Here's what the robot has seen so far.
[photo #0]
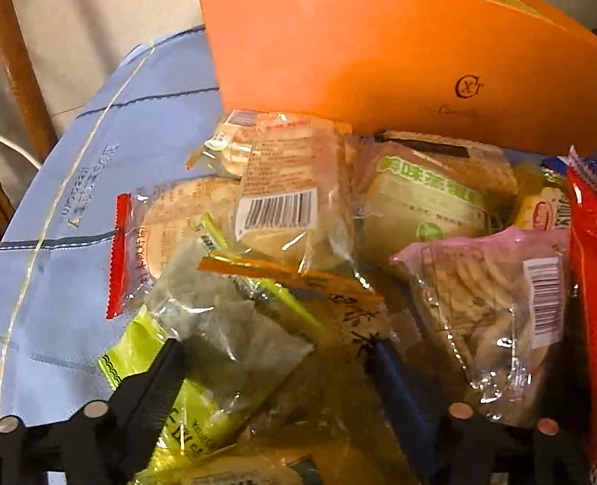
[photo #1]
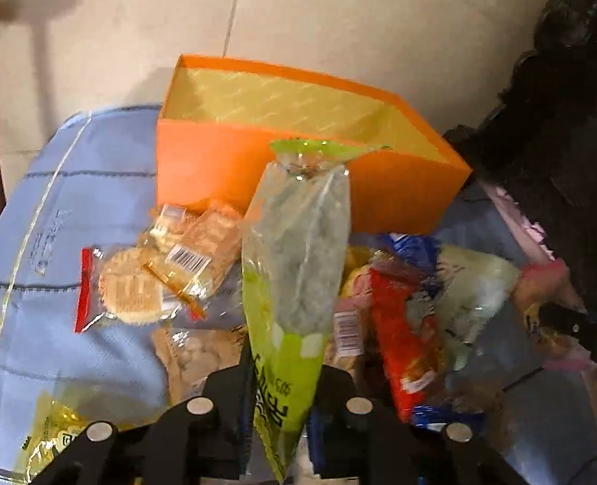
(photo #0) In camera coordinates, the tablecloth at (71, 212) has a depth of 8.0 inches.
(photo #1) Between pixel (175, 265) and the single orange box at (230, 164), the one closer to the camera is pixel (175, 265).
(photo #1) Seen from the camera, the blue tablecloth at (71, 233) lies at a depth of 10.6 inches.
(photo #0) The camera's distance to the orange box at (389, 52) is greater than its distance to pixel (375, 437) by 3.4 inches.
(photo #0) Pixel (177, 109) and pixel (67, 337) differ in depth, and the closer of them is pixel (67, 337).
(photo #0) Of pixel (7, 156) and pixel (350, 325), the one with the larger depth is pixel (7, 156).
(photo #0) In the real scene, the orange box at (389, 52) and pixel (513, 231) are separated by 5.1 inches, point to point.
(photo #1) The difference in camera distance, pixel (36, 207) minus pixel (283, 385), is 7.8 inches.
